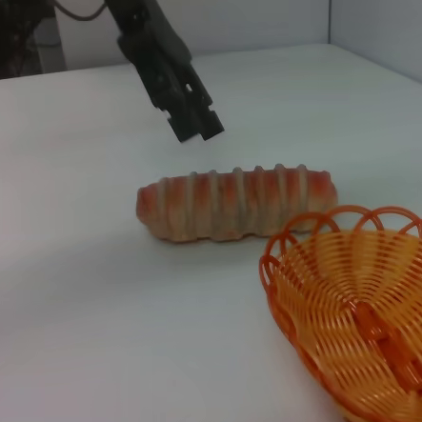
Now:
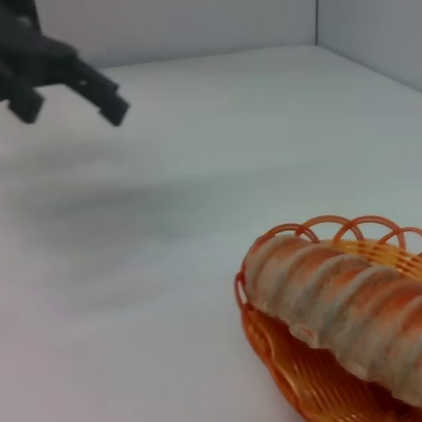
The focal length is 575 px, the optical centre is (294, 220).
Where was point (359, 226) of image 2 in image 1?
[379, 216]
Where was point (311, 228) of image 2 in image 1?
[333, 217]
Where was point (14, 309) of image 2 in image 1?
[40, 292]
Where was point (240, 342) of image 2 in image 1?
[262, 326]
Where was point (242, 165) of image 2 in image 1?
[259, 158]
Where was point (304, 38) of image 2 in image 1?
[317, 37]
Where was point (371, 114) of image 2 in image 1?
[385, 111]
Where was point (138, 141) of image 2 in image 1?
[156, 134]
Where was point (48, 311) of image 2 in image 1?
[73, 294]
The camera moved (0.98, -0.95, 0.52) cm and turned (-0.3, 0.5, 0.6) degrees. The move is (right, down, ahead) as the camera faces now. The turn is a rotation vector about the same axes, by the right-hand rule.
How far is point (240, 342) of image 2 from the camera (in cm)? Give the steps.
Same point in image 1: (262, 326)
Lens distortion: small
With the camera's turn undone = (262, 326) rotated by (0.3, -0.5, -0.6) degrees = (258, 323)
Disparity in y = 323 - 342 = -19 px
Pixels from centre = 323 - 220 = 103 px
Depth = (focal length * move down - pixels from centre * move ahead) / disparity = (575 * (-0.95) - 103 * 0.52) / (-19) = (-546.25 - 53.56) / (-19) = -599.81 / (-19) = 31.6 cm
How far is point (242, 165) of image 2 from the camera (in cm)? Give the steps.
Same point in image 1: (259, 158)
Lens distortion: small
With the camera's turn undone = (259, 158) rotated by (0.3, -0.5, -0.6) degrees = (253, 155)
Disparity in x = 253 - 242 = 11 px
Pixels from centre = 253 - 294 = -41 px
Depth = (focal length * move right - pixels from centre * move ahead) / disparity = (575 * 0.98 - (-41) * 0.52) / 11 = (563.5 - (-21.32)) / 11 = 584.82 / 11 = 53.2 cm
